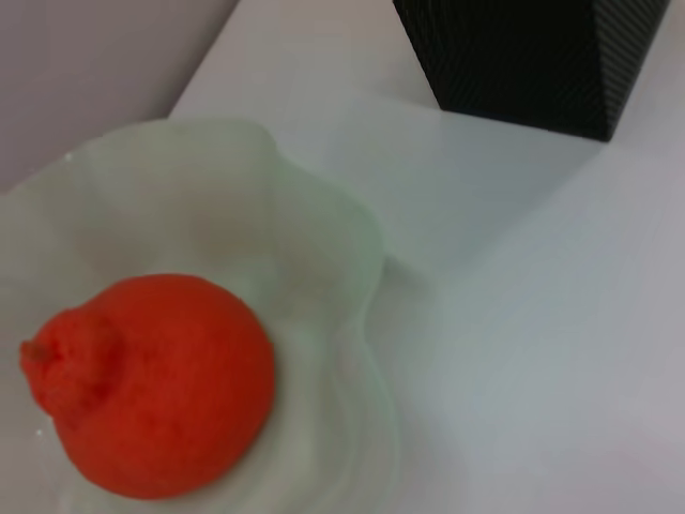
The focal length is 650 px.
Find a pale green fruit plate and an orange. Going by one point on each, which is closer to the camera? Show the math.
Pale green fruit plate: at (322, 225), depth ≈ 23.8 cm
Orange: at (151, 399), depth ≈ 21.5 cm
Depths: 21.5 < 23.8
Closer to the camera: orange
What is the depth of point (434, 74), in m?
0.26
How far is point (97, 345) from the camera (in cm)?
21.0
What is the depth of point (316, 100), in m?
0.32
